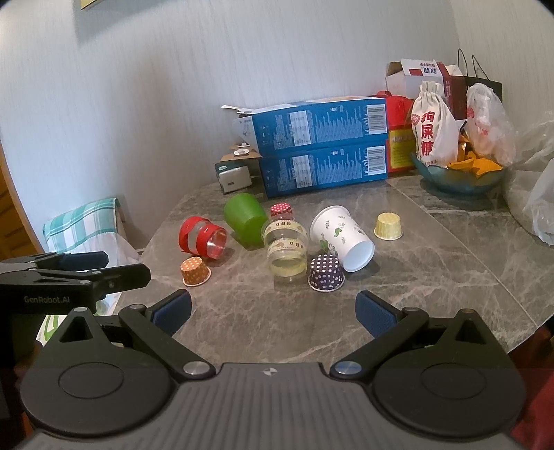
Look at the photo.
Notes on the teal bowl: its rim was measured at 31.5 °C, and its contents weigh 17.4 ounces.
Which has the lower depth value, the green cup @ x=244, y=218 or the surface at x=263, y=316?
the surface at x=263, y=316
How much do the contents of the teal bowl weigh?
17.4 ounces
I wonder if the surface at x=83, y=230 is further away from the camera than the surface at x=209, y=313.
yes
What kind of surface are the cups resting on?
They are on a grey, speckled tabletop that looks like stone.
Is it the surface at x=140, y=278 or the teal bowl @ x=456, y=178 that's farther from the camera?
the teal bowl @ x=456, y=178
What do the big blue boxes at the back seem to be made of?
They seem to be made of cardboard.
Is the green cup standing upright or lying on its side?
Lying on its side
If you stretched a string from the teal bowl @ x=456, y=178 straight to the white printed paper cup @ x=340, y=236, how long would it be? I need it in mm.
293 millimetres
